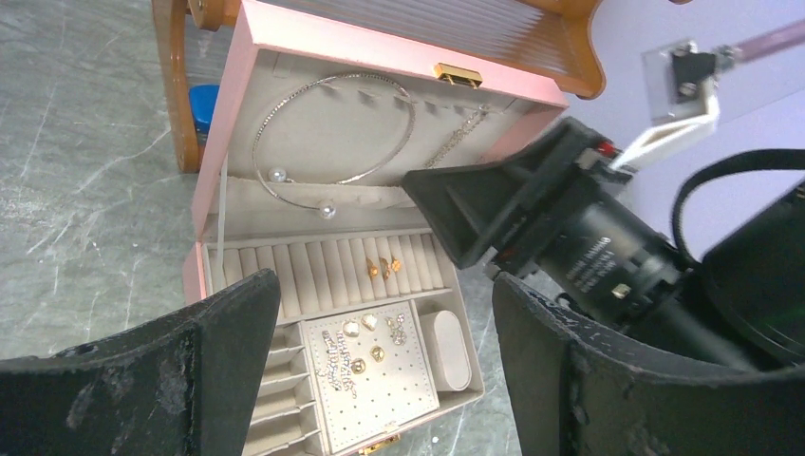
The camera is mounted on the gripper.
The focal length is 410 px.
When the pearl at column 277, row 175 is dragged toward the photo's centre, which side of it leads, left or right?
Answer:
right
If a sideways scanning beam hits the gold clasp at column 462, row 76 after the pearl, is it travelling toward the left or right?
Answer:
right
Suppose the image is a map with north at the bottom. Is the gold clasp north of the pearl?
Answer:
no
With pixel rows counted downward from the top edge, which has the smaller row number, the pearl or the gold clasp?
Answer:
the gold clasp
